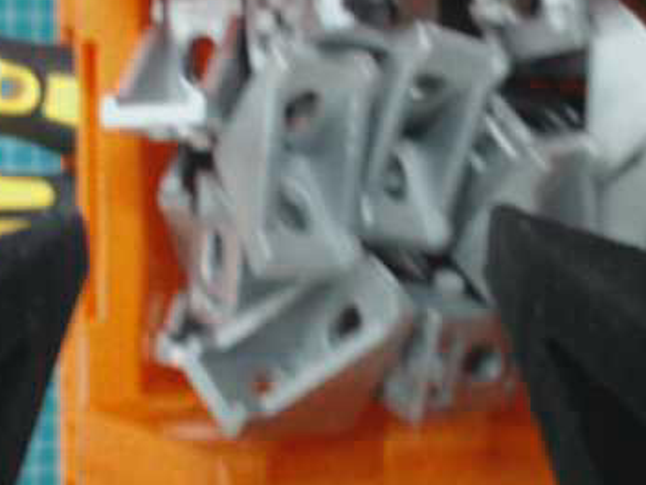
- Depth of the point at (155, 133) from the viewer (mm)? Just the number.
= 210
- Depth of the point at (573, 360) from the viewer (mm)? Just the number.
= 131
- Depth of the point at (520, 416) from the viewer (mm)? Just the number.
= 224
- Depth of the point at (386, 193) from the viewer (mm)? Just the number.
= 216
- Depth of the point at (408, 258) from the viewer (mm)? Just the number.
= 221
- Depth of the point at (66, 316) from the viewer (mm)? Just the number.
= 148
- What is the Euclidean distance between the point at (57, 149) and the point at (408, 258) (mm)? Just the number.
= 111
